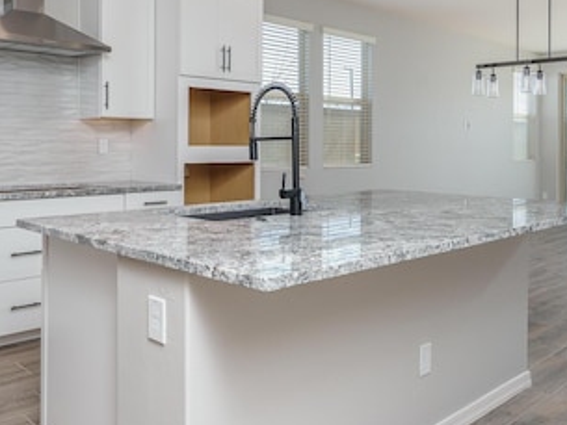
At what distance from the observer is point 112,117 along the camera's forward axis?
3.98 m

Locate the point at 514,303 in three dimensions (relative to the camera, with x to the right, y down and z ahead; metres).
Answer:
(1.11, 0.43, 3.11)

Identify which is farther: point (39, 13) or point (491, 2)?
point (491, 2)

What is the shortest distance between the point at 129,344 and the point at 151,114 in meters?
2.67

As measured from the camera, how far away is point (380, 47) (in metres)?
6.59

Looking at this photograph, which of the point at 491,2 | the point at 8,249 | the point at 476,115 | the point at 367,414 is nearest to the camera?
the point at 367,414

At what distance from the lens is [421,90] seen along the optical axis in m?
7.26

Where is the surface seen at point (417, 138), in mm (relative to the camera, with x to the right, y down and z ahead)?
(1580, -913, 7248)

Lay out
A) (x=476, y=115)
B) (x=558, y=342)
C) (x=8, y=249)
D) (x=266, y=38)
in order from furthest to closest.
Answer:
(x=476, y=115)
(x=266, y=38)
(x=558, y=342)
(x=8, y=249)

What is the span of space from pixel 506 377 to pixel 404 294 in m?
1.05

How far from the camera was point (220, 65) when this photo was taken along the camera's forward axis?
421cm

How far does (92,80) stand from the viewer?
390 cm

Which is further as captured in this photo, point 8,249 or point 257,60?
point 257,60

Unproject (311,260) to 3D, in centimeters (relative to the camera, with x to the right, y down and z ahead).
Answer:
(6, 11, 149)

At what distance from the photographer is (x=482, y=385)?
289 centimetres

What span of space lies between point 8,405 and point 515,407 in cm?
233

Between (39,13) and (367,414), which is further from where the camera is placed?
(39,13)

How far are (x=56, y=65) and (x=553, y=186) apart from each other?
8.58 meters

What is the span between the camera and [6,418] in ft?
8.39

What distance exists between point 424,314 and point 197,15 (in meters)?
2.61

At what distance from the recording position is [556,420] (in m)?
2.85

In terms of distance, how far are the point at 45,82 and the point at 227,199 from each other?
5.38ft

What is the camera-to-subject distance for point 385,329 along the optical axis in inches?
90.4
